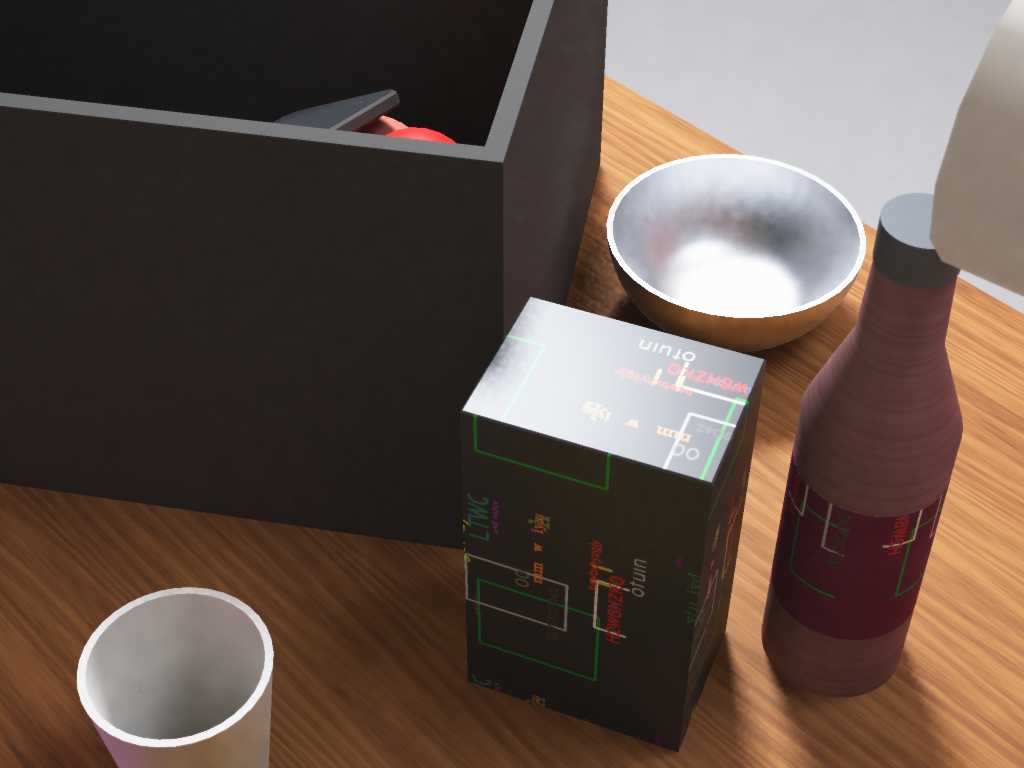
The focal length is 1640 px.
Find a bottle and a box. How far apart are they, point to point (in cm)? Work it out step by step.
Bottle: at (868, 473), depth ~ 59.3 cm
Box: at (604, 516), depth ~ 58.7 cm
Difference across the image ~ 9.7 cm
Depth difference = 59.3 - 58.7 = 0.6 cm
Straight-line distance = sqrt(difference across the image**2 + depth difference**2) = sqrt(9.7**2 + 0.6**2) = 9.7 cm
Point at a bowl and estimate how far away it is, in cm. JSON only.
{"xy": [734, 249], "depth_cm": 88.4}
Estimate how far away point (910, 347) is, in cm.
56.7
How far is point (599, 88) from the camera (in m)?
0.894
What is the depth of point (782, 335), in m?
0.797
